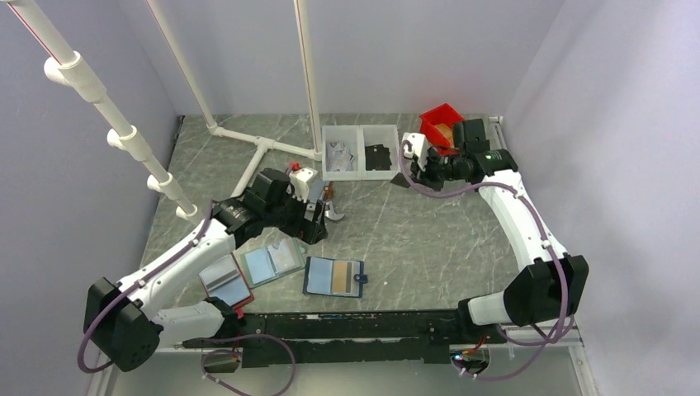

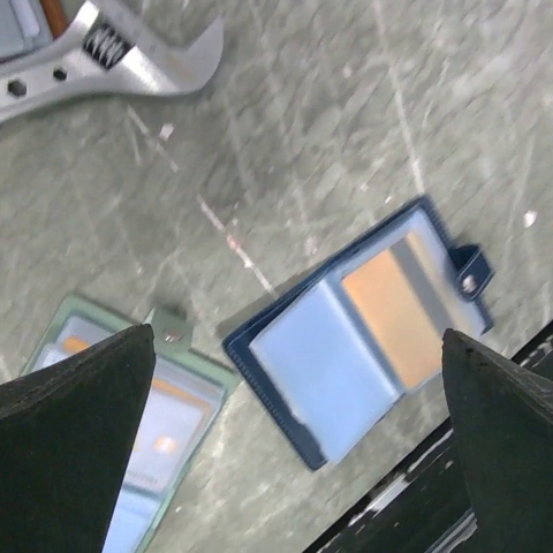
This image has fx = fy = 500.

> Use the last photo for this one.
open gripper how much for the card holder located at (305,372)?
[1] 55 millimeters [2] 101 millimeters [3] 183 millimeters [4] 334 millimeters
2
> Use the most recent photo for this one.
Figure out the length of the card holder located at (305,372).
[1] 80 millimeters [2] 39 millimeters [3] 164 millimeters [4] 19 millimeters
3
